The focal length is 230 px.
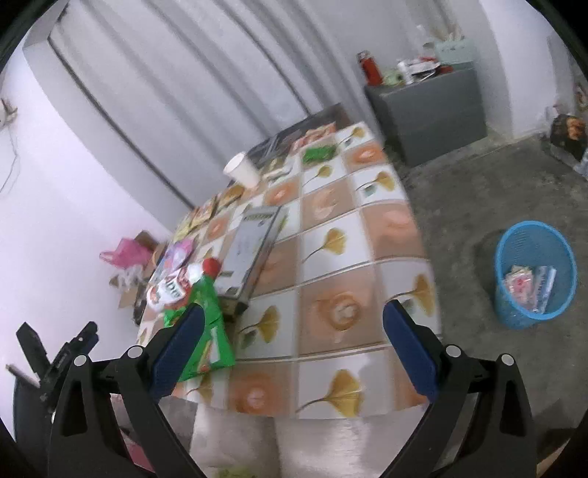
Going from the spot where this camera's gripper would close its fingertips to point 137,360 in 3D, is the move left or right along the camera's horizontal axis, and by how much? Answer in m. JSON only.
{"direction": "left", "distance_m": 0.056}

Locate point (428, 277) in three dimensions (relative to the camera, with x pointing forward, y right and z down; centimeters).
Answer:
(23.5, 16.4, 4.2)

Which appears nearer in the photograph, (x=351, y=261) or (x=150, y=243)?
(x=351, y=261)

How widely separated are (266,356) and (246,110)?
1192 millimetres

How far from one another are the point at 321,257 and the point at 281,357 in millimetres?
140

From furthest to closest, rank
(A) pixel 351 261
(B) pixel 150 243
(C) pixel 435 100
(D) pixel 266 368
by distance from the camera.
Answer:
(B) pixel 150 243, (C) pixel 435 100, (A) pixel 351 261, (D) pixel 266 368

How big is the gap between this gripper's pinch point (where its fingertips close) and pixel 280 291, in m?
0.179

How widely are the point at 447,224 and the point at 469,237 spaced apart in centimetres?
11.1

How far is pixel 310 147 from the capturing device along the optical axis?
54.9cm

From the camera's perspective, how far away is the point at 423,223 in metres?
0.784

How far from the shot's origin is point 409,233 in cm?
27.1

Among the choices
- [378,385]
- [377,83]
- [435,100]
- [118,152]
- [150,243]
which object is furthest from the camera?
[150,243]

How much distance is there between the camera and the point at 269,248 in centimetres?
37.4

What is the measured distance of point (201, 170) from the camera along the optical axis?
50.49 inches

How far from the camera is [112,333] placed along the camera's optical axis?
1132mm

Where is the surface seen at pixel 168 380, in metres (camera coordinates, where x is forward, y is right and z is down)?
(0.066, -0.048, 0.053)

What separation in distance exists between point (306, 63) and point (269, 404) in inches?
47.80

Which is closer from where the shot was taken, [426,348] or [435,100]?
[426,348]

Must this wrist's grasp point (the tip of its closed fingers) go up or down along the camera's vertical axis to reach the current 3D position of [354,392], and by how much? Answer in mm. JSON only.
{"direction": "down", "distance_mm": 101}

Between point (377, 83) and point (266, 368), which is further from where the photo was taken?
point (377, 83)

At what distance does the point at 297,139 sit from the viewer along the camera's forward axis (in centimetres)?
83.1

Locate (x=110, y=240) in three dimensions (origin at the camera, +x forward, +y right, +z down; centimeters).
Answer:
(131.2, -138.6, -1.5)

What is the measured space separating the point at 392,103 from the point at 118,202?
5.223 ft

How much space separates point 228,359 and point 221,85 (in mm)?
1202

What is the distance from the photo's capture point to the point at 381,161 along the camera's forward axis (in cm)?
37.6

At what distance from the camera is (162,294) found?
1.289 ft

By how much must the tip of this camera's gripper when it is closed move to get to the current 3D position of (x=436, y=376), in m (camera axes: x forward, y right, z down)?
(-0.073, 0.048, 0.010)
